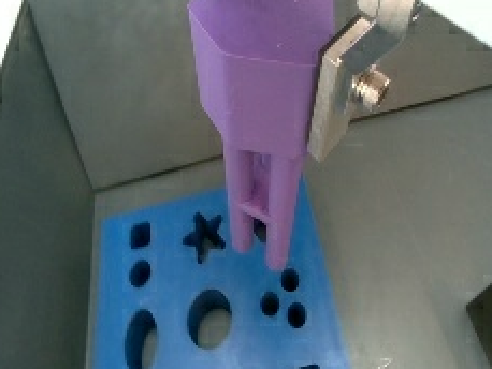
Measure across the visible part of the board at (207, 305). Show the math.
Physical span ≈ 23.7 cm
Edge pixels: (93, 305), (334, 305)
Span in pixels = 334 − 93 = 241 px
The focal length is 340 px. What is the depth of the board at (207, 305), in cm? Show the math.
Distance from the camera = focal length × physical span / span in pixels = 340 × 23.7 / 241 = 33.4 cm
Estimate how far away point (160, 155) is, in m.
0.450
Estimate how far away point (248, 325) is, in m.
0.317
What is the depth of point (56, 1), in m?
0.404
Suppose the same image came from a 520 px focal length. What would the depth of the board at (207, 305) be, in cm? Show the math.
Distance from the camera = focal length × physical span / span in pixels = 520 × 23.7 / 241 = 51.1 cm
